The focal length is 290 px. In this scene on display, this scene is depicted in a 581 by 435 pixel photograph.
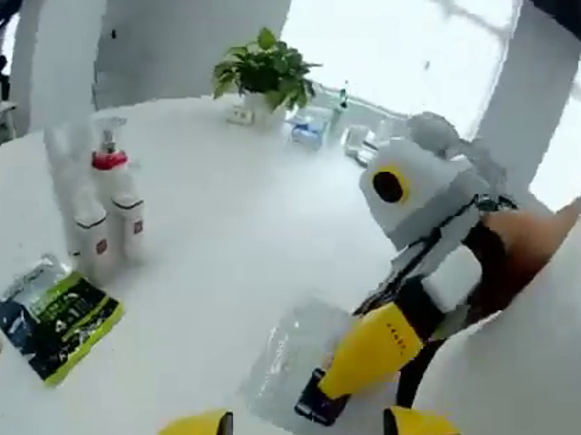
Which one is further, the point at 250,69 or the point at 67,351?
the point at 250,69

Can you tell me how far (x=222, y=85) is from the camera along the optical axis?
1055 millimetres

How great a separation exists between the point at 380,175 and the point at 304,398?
145 mm

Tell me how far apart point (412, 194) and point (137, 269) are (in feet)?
0.981

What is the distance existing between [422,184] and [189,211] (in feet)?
1.201

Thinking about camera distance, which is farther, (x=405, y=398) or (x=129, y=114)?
(x=129, y=114)

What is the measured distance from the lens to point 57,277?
256 mm

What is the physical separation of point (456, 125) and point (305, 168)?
6.277ft

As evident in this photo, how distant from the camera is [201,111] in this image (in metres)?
1.114

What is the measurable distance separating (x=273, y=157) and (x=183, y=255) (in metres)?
0.480

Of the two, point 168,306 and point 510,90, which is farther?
point 510,90

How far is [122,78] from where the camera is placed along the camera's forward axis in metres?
2.617

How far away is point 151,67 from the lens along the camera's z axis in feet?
8.228

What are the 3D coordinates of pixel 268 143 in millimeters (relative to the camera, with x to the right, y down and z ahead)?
(-68, -230, 882)

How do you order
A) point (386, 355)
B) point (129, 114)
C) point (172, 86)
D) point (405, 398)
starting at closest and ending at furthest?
point (386, 355) < point (405, 398) < point (129, 114) < point (172, 86)

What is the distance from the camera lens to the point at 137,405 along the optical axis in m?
0.177

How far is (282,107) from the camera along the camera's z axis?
108.6cm

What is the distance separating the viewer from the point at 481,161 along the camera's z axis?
156.2cm

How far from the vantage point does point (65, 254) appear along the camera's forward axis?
0.961 feet

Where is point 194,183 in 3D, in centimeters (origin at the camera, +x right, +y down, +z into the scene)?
(-17.9, -6.9, 53.3)

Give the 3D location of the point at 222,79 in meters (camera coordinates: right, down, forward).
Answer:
(-0.258, -0.541, 1.022)

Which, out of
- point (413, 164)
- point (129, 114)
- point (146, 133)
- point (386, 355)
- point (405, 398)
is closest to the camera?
point (386, 355)

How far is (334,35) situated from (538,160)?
1.966 metres
